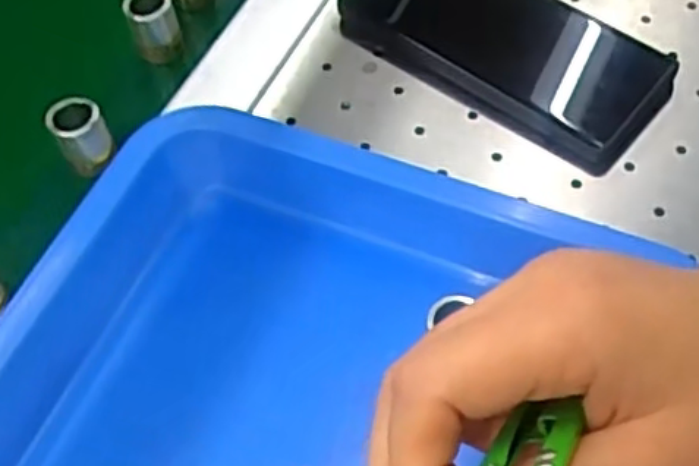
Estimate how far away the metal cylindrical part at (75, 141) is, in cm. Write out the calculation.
Edges: (61, 99), (103, 167)
Real size ≈ 3.7 cm
Size in pixels = √((103 - 61)² + (167 - 99)²) = 80 px
Focal length ≈ 840 px
Depth = focal length · real size / size in pixels = 840 · 3.7 / 80 = 38.9 cm
